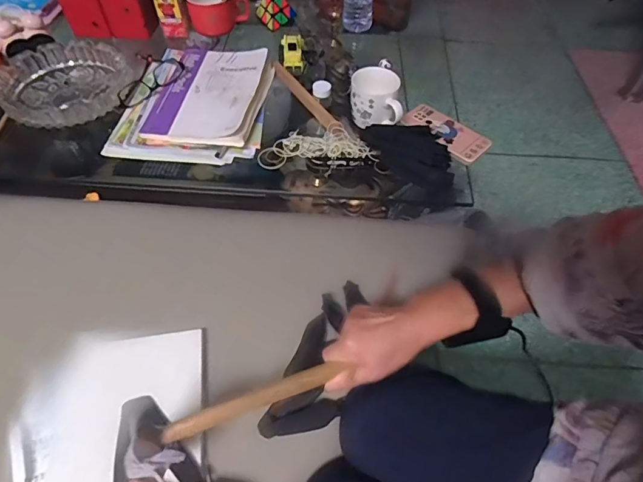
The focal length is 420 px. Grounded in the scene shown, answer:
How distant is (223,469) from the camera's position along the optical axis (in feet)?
1.578

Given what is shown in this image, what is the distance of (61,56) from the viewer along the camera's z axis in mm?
846

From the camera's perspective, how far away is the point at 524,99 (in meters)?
1.650

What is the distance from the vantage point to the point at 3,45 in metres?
0.811

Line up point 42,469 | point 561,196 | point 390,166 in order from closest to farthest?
point 42,469
point 390,166
point 561,196

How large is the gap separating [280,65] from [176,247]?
16.58 inches

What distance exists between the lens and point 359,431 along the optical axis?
1.617 feet

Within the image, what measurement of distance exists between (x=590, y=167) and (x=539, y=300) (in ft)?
4.034

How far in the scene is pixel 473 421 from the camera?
466mm

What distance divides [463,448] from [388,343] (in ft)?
0.488

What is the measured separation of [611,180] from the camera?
130.4 centimetres

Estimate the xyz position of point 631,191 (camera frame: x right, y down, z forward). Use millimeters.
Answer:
(956, -153, 1262)

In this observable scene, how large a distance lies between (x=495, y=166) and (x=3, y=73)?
1.283 meters

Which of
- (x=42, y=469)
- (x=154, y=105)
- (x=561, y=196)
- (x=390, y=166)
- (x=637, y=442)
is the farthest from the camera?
(x=561, y=196)

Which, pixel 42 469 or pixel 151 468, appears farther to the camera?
pixel 42 469

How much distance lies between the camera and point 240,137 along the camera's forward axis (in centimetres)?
69.9

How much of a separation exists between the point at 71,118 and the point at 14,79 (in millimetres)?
180

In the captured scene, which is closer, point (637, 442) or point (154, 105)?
point (637, 442)

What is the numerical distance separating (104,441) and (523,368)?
0.821m

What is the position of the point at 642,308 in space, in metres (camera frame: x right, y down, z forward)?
(0.283, 0.059, 0.361)

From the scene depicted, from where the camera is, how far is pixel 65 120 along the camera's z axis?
725 millimetres

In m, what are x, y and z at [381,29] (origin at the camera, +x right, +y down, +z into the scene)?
(0.255, -0.896, 1.783)
